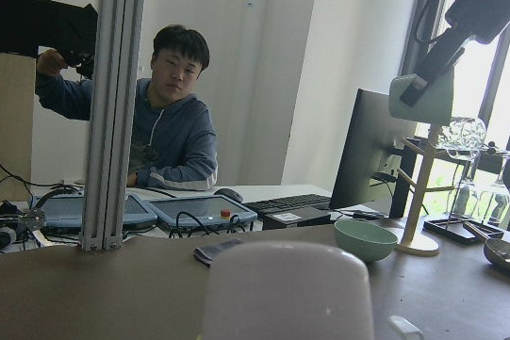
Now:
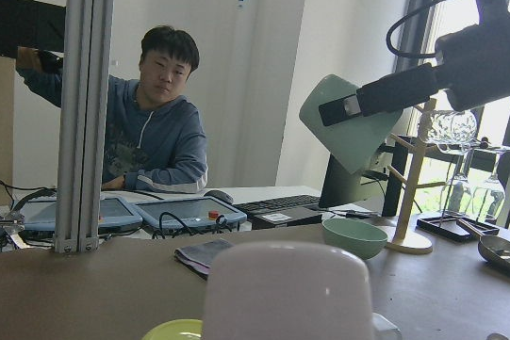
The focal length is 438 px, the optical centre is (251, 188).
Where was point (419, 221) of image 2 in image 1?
[425, 223]
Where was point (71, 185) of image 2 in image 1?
[98, 186]
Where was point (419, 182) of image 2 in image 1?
[428, 186]
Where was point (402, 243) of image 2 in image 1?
[410, 245]
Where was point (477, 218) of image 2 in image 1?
[482, 221]
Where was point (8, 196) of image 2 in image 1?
[26, 192]
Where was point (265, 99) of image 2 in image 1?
[273, 97]
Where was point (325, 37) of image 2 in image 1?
[334, 36]
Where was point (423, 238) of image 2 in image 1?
[430, 240]
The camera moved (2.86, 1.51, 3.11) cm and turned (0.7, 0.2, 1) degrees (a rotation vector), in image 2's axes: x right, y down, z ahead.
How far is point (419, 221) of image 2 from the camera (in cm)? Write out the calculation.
Same point in image 1: (425, 223)
Lens distortion: small
With the camera's turn undone = (425, 223) rotated by (-0.7, -0.2, -1) degrees = (424, 225)
Parallax in x = 424 - 419 = 5 px, too small to triangulate
Estimated depth ≈ 119.9 cm
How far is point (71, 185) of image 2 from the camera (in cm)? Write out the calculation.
Same point in image 1: (98, 186)
Lens distortion: small
With the camera's turn undone = (98, 186) rotated by (-0.7, -0.2, -1) degrees = (96, 194)
Parallax in x = 96 - 71 = 25 px
Pixels from centre = 96 - 251 = -155 px
Depth = (focal length · move right - pixels from centre · move ahead) / parallax = (438 · 2.86 - (-155) · 3.11) / 25 = (1252.68 - (-482.05)) / 25 = 1734.73 / 25 = 69.4 cm
